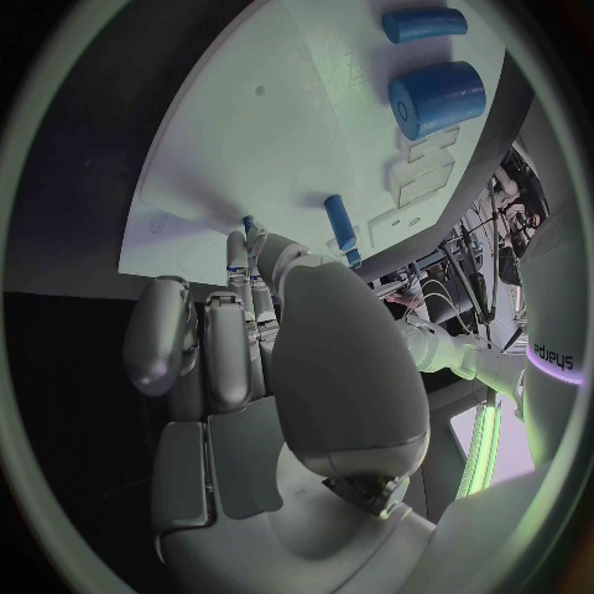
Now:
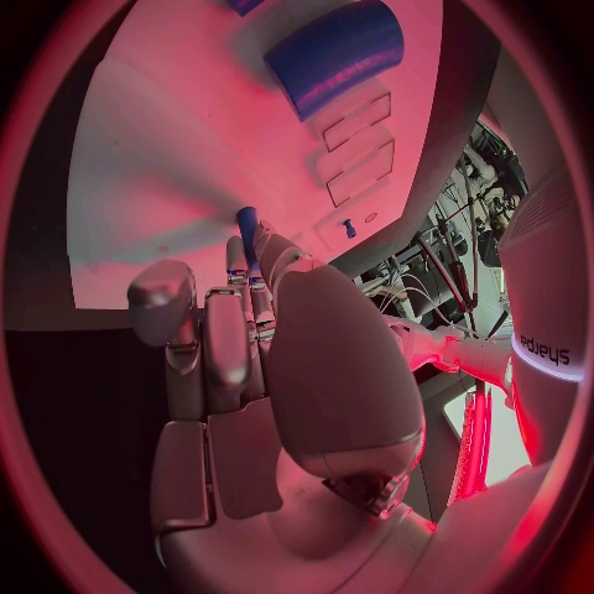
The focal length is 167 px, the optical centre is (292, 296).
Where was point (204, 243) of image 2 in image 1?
[282, 220]
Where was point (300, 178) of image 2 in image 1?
[376, 179]
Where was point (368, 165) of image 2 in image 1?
[430, 178]
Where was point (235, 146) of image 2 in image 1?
[343, 138]
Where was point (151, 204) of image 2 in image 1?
[252, 168]
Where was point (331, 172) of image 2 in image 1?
[404, 179]
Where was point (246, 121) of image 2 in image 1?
[358, 121]
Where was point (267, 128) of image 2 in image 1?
[370, 131]
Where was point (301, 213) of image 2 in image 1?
[365, 209]
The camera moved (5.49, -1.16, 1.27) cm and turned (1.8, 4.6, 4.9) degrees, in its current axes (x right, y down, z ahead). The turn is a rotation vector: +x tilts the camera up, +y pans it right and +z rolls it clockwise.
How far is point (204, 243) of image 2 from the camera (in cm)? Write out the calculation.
In image 1: (282, 220)
Lens distortion: too large to triangulate
Depth by eye ~ 13.8 cm
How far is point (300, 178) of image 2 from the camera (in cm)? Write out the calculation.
In image 1: (376, 179)
Lens distortion: too large to triangulate
Depth by eye ~ 12.9 cm
